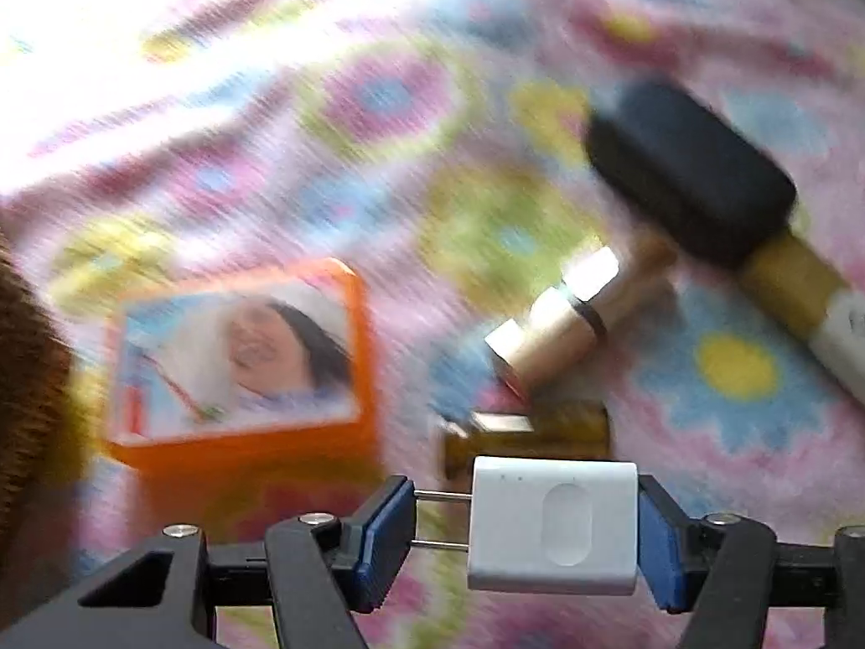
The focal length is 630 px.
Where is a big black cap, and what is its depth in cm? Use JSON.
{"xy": [696, 164], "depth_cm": 21.6}
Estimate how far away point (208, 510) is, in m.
0.17
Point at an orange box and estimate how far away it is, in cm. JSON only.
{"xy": [240, 365], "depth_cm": 16.8}
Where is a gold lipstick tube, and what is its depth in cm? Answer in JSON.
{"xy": [575, 323], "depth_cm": 19.4}
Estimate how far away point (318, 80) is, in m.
0.24
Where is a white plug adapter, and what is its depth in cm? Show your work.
Position in the image: (554, 526)
Edge pixels: (551, 594), (556, 460)
Apparent span = √((556 - 551)² + (594 - 460)²) = 134 px
Actual span ≈ 2.9 cm
Distance from the camera = focal length · actual span / apparent span = 630 · 2.9 / 134 = 13.6 cm
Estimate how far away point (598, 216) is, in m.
0.23
